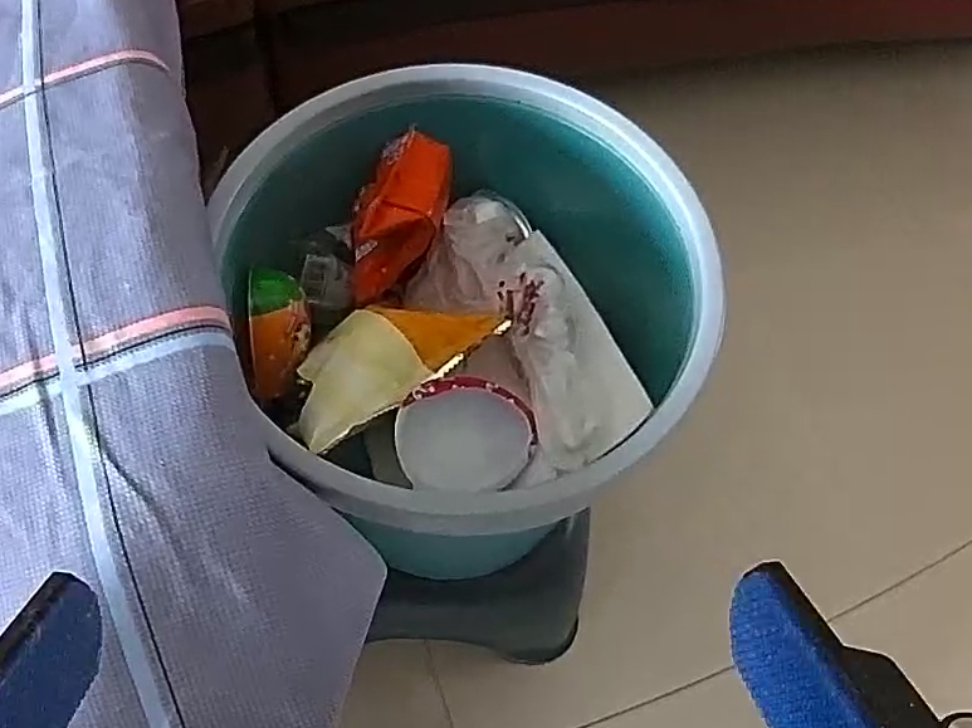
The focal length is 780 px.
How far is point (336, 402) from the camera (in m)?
0.312
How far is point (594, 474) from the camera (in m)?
0.276
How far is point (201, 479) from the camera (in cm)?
21.7
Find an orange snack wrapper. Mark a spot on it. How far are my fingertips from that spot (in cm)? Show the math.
Where the fingertips would meet: pixel (423, 576), depth ≈ 12.9 cm
Orange snack wrapper: pixel (403, 206), depth ≈ 35.0 cm
Ahead = object depth − fingertip depth = 35.0 − 12.9 = 22.1 cm
Right of the fingertips ≈ -0.7 cm
Down from the fingertips ≈ -10.8 cm
Total distance = √(ahead² + right² + down²) = √(22.1² + (-0.7)² + (-10.8)²) = 24.6 cm
